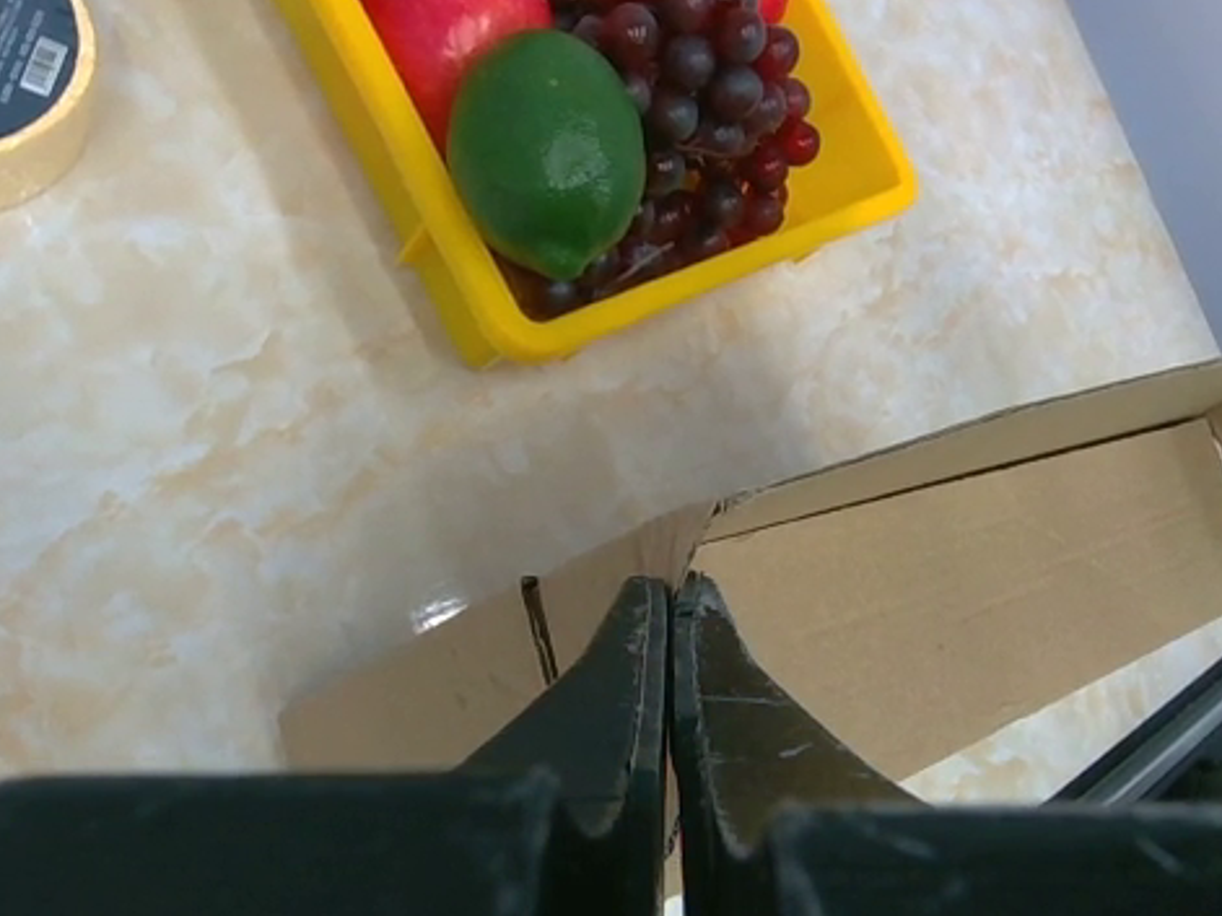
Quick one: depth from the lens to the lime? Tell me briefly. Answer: Around 32 centimeters.
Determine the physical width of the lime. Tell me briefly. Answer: Approximately 6 centimeters.
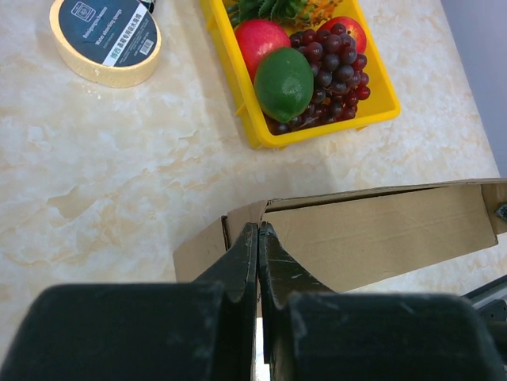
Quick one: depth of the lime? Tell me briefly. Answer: Around 32 centimeters.
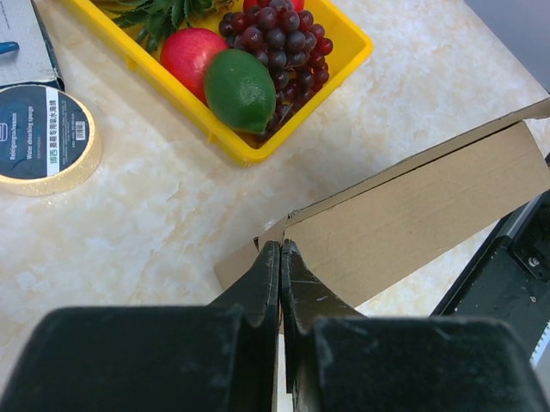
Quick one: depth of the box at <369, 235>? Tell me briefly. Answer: Around 21 centimeters.
